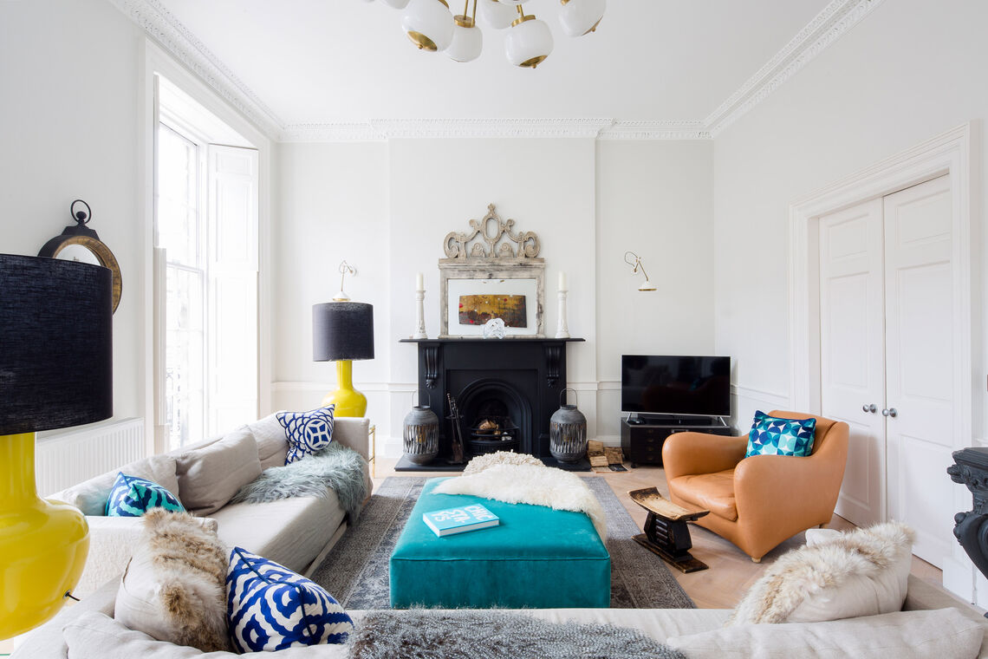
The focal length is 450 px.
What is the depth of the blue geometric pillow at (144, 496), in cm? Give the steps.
Edge pixels: (104, 509), (185, 509)
Physical span ≈ 30.6 cm
Apparent span = 185 − 104 = 81 px
Depth = focal length × physical span ÷ apparent span = 450 × 30.6 ÷ 81 = 170.0 cm
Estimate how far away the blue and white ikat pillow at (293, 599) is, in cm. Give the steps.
Edge pixels: (227, 623), (353, 623)
Physical span ≈ 25.9 cm
Apparent span = 353 − 227 = 126 px
Depth = focal length × physical span ÷ apparent span = 450 × 25.9 ÷ 126 = 92.5 cm
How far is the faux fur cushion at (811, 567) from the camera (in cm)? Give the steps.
Edge pixels: (731, 618), (915, 533)
Physical span ≈ 41.8 cm
Apparent span = √((915 − 731)² + (618 − 533)²) = 203 px
Depth = focal length × physical span ÷ apparent span = 450 × 41.8 ÷ 203 = 92.7 cm
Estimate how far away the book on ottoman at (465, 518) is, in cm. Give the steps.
Edge pixels: (427, 525), (494, 514)
Physical span ≈ 31.0 cm
Apparent span = √((494 − 427)² + (525 − 514)²) = 68 px
Depth = focal length × physical span ÷ apparent span = 450 × 31.0 ÷ 68 = 205.1 cm
